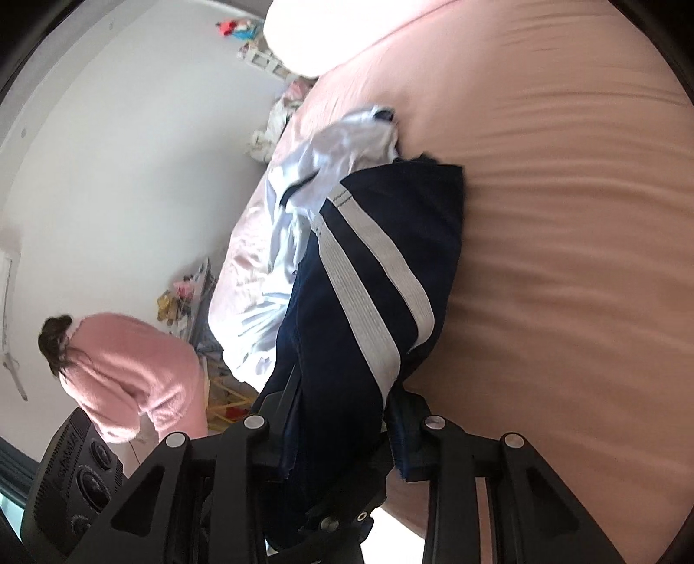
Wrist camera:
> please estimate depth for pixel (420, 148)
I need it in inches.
It's roughly 9.3in from the lens.
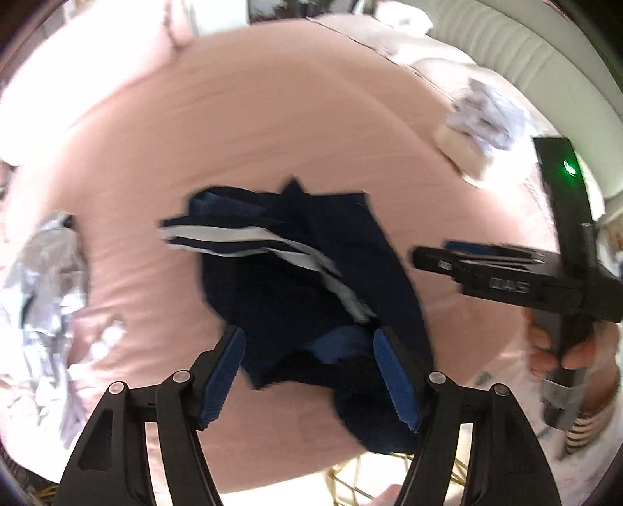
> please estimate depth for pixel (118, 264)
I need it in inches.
It's roughly 11.6in from the lens.
